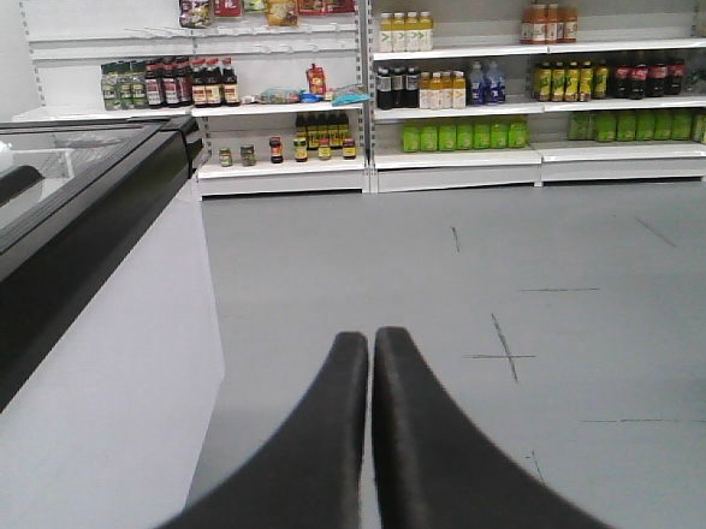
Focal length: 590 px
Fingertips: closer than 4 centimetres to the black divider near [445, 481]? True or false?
false

